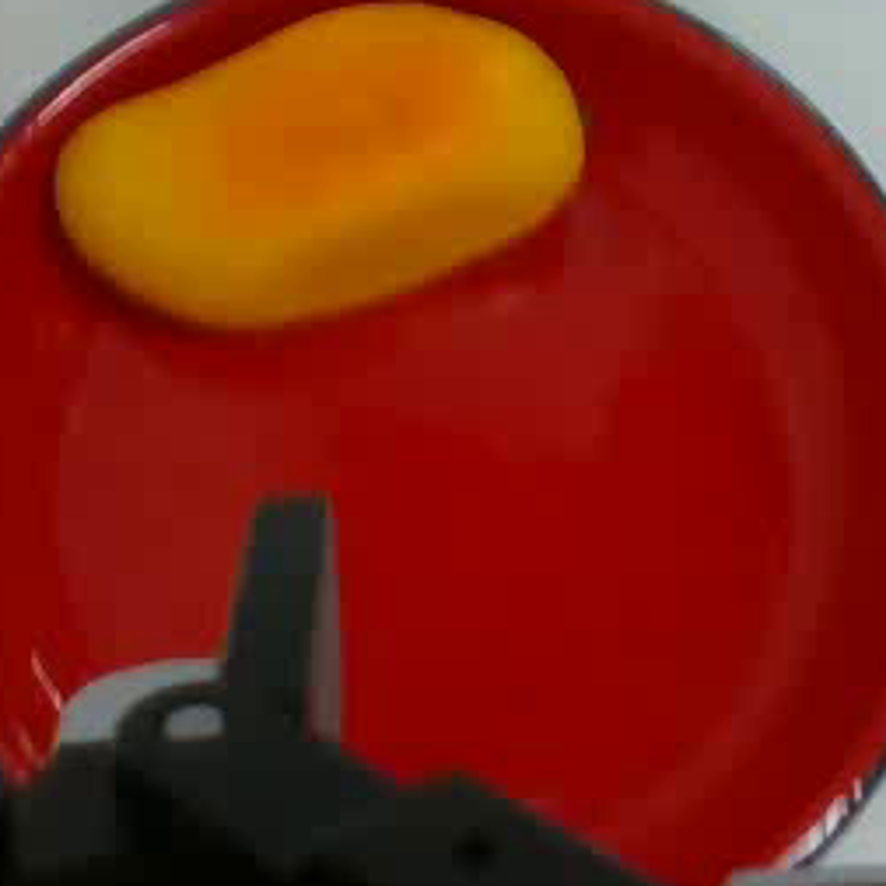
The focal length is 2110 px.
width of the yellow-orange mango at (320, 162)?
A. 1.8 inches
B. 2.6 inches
B.
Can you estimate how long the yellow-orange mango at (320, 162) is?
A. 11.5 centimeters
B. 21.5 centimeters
A.
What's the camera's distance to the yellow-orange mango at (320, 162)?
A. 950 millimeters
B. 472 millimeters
B.
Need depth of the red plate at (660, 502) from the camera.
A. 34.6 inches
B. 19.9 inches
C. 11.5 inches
B.
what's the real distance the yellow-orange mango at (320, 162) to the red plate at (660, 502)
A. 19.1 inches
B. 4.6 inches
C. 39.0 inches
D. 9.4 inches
B.
